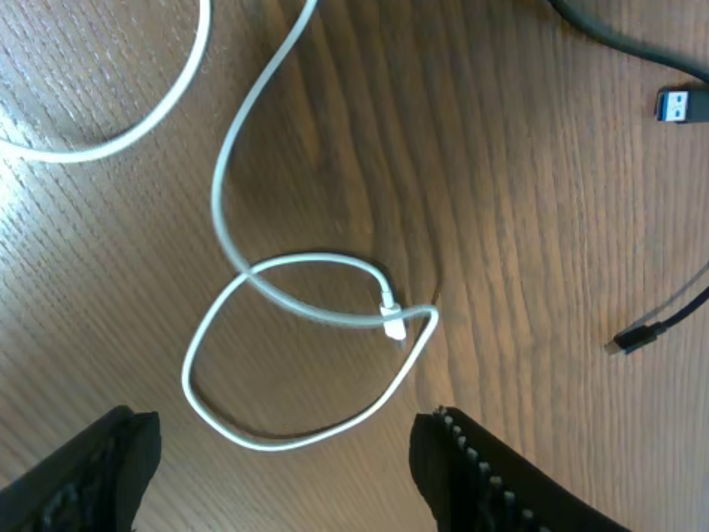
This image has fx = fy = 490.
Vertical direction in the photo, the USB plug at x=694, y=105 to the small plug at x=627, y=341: down.
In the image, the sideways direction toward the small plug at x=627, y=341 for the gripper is right.
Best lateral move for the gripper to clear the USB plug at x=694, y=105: left.
